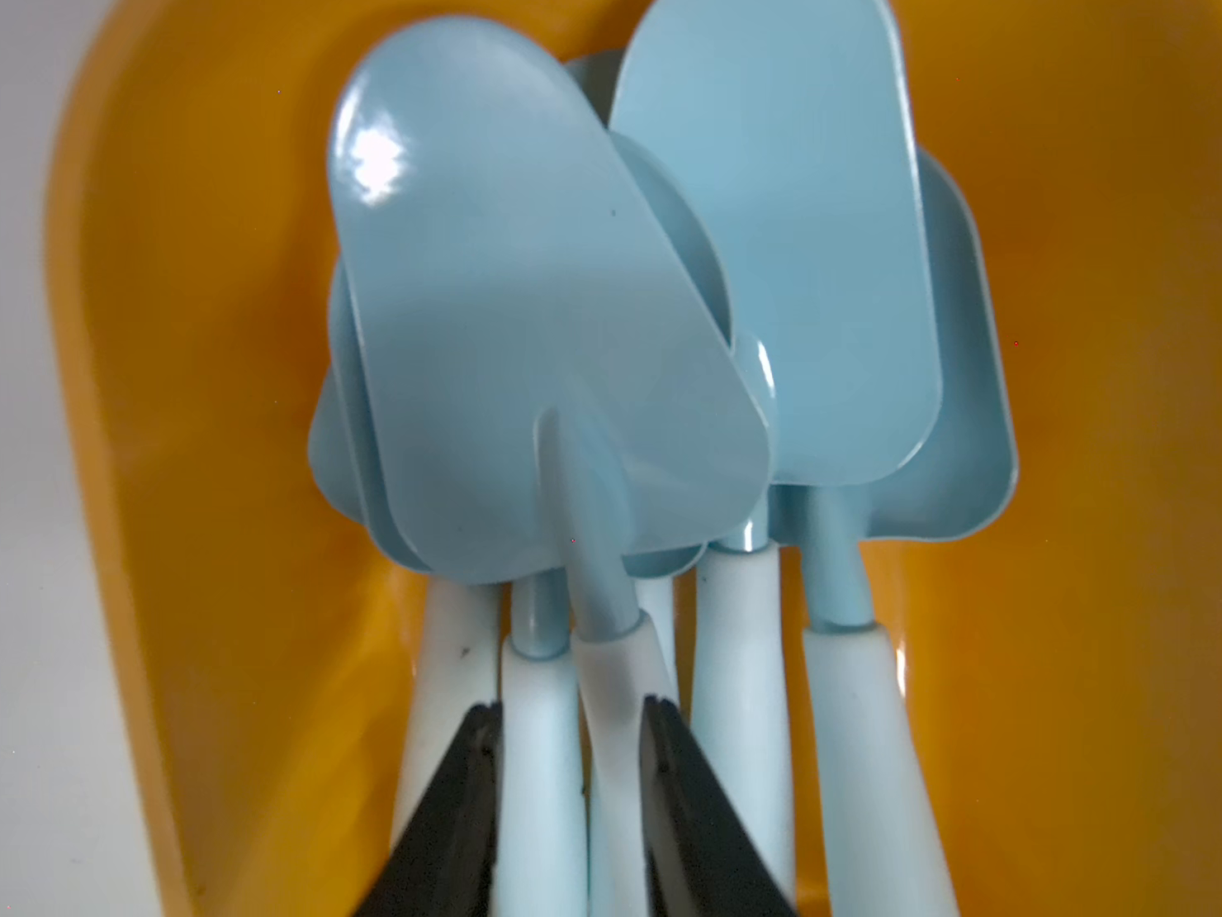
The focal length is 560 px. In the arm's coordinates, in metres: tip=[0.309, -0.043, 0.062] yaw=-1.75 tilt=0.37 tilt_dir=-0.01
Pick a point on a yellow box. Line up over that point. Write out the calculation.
Yellow box: at (1077, 355)
Spot straight below the gripper: (575, 694)
Offset right in the picture ≈ 0.082 m
Offset up in the picture ≈ 0.058 m
Picture right, in the arm's axes = (cos(yaw), sin(yaw)) = (cos(-1.75), sin(-1.75)) = (-0.178, -0.984)
Picture up, in the arm's axes = (-sin(yaw), cos(yaw)) = (0.984, -0.178)
Move = offset right · picture right + offset up · picture up = 0.082 · (-0.178, -0.984) + 0.058 · (0.984, -0.178) = (0.042, -0.091) m
Target = tip + move = (0.309, -0.043) + (0.042, -0.091) = (0.351, -0.134) m
Length of the move = √(0.042² + (-0.091)²) = 0.100 m
Lined up to begin with (within 0.02 m)? 0.100 ≥ 0.02, so no
